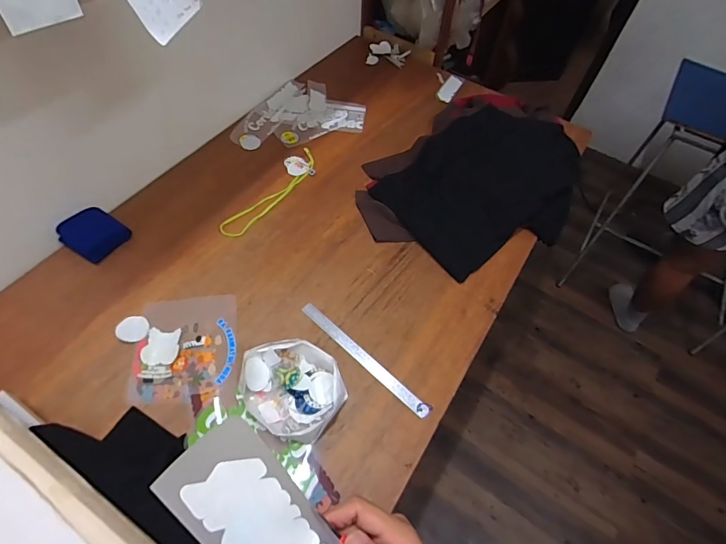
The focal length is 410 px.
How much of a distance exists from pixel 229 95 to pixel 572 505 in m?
1.713

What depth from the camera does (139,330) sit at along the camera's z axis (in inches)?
32.99

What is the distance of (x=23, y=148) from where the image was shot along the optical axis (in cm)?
87.3

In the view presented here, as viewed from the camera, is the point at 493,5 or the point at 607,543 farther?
the point at 493,5

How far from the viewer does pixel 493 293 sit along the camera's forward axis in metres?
0.960

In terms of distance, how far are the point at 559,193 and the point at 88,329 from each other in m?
1.172

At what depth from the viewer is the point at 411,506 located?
135.1cm

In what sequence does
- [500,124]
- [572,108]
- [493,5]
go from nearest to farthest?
[500,124]
[493,5]
[572,108]

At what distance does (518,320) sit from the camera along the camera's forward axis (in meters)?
1.802

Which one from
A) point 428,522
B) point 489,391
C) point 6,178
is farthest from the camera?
point 489,391

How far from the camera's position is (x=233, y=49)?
1.134 meters

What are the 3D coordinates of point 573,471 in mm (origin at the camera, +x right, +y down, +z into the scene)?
(753, 716, 1477)

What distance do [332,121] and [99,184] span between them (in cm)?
65.5

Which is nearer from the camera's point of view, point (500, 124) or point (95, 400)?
point (95, 400)

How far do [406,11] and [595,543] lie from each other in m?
1.900

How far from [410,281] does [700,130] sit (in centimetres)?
119.0

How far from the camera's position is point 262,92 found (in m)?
1.267

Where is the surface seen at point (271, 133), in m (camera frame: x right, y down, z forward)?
(-0.267, -0.407, 1.208)

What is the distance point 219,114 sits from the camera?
117.8cm

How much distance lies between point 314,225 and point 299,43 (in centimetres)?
68.4

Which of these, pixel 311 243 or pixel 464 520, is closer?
pixel 311 243

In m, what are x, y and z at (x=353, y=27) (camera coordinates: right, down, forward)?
(-0.037, -0.896, 1.511)

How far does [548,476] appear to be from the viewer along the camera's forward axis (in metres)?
1.441
